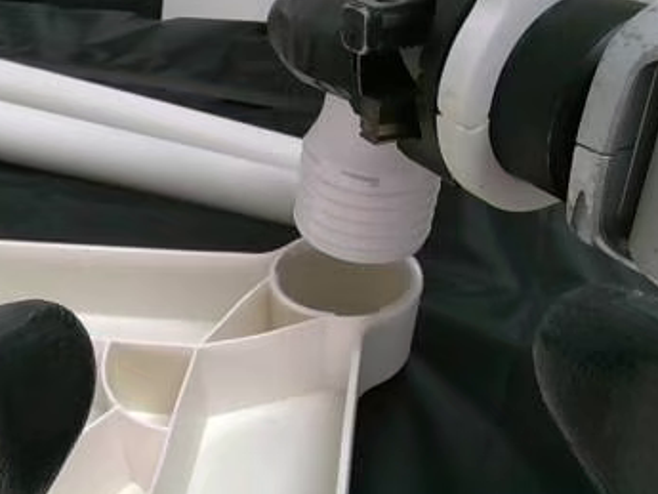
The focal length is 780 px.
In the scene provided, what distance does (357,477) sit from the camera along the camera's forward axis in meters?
0.239

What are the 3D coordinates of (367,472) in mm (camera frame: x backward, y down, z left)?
(-240, 70, -11)

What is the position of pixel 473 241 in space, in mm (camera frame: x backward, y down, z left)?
(-343, -2, -61)

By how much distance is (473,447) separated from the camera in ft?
0.819

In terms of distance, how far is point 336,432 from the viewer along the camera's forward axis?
0.244 m

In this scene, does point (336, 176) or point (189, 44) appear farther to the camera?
point (189, 44)

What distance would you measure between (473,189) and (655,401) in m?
0.116

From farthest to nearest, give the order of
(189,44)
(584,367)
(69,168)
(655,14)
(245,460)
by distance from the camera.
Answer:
(189,44) > (69,168) > (245,460) > (655,14) > (584,367)

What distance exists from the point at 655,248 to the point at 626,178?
0.015 m

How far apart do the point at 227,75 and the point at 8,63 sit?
0.414 feet

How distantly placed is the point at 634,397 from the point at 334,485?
15.5 cm

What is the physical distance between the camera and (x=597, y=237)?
163 millimetres

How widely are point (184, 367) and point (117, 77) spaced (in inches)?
10.70

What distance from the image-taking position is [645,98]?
15.0 centimetres

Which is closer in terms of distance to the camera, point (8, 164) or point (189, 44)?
point (8, 164)

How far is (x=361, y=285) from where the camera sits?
279 millimetres

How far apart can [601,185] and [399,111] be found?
0.064 meters

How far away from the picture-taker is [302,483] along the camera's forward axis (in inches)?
9.02

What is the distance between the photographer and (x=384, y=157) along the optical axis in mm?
239

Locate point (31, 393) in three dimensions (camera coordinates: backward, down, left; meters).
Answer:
(-0.081, 0.016, 0.032)

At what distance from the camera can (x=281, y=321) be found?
0.872 feet

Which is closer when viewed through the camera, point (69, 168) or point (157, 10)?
point (69, 168)

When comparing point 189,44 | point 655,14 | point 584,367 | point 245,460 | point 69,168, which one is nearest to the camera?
point 584,367
